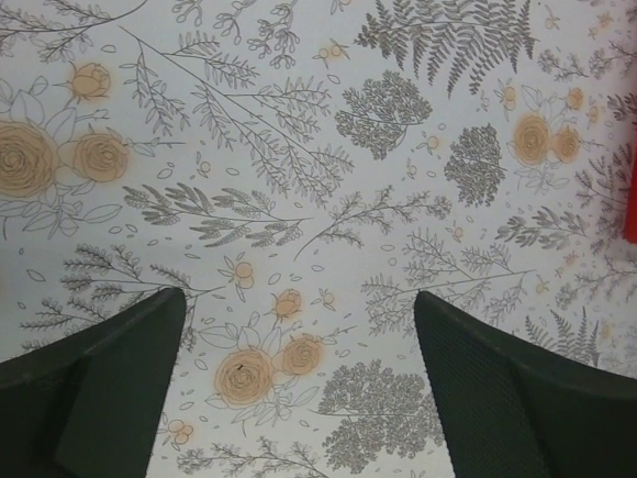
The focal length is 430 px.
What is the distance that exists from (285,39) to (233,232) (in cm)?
12.2

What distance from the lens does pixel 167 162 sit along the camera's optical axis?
9.59 inches

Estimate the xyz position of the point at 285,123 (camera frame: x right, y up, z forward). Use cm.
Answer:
(-2.1, 7.2, 26.9)

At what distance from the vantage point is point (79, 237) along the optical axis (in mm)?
230

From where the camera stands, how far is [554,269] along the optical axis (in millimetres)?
384

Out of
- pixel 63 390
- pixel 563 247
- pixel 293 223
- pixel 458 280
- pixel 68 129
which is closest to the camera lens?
pixel 63 390

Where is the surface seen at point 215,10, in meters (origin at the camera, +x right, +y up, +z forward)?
(-0.059, 0.130, 0.245)

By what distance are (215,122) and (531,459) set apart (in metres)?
0.229

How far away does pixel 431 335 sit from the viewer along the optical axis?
133 millimetres

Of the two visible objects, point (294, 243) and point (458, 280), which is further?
point (458, 280)

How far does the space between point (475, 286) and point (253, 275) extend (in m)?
0.184

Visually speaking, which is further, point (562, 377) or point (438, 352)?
point (438, 352)

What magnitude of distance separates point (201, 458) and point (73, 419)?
0.745ft

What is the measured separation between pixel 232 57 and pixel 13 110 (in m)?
0.119

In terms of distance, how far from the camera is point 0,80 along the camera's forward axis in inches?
8.14

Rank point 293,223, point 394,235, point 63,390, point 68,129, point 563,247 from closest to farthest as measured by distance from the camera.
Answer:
point 63,390
point 68,129
point 293,223
point 394,235
point 563,247

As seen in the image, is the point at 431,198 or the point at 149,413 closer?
the point at 149,413

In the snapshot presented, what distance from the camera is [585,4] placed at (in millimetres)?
359

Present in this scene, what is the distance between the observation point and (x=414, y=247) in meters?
0.321

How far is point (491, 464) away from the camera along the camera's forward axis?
3.54 inches

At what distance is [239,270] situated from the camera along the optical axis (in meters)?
0.269

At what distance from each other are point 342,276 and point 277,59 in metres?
0.145

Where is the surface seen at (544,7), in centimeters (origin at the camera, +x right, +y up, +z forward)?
(17.5, 18.0, 34.2)
